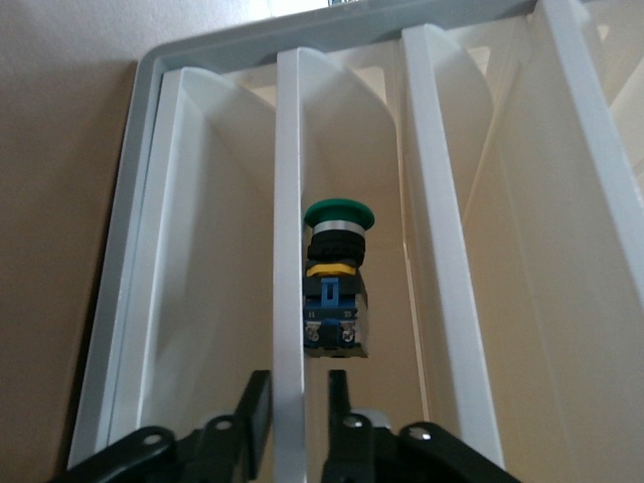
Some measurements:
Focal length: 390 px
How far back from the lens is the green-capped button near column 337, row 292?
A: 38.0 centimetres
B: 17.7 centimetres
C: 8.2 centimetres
B
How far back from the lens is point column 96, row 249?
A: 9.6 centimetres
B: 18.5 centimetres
B
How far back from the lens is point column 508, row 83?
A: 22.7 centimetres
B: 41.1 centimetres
A
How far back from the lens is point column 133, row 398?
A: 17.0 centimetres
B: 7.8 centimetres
A
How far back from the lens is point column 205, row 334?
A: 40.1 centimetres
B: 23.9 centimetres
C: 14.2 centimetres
B
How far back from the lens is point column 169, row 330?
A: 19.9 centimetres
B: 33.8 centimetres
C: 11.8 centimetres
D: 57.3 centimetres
A
